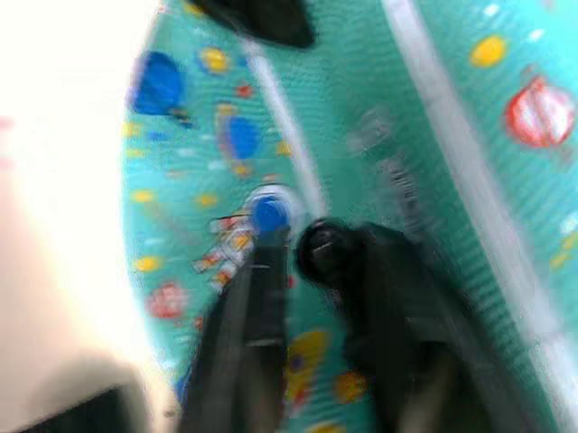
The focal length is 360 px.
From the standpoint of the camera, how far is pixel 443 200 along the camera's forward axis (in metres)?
0.079

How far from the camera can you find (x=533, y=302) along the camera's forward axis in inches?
2.59

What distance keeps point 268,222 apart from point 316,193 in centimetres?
1.8

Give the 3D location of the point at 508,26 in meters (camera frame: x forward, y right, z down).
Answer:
(0.069, 0.043, -0.037)

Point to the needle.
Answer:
(327, 253)

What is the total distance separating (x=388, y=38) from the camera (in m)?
0.087

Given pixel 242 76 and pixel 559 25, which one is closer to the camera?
pixel 559 25

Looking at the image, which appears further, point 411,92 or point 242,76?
point 242,76

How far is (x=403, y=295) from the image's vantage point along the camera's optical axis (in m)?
0.069

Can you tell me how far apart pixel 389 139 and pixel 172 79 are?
0.235 feet

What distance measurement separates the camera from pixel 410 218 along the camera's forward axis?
0.088 m

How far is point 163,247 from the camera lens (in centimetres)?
11.2

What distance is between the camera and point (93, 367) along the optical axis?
151 millimetres

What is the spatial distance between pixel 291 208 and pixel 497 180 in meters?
0.061

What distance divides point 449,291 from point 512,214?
2.0cm

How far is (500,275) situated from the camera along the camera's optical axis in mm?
69

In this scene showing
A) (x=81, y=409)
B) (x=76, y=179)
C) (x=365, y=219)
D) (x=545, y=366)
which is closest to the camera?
(x=545, y=366)

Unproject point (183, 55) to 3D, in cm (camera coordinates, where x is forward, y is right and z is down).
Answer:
(11.3, -3.4, -5.1)
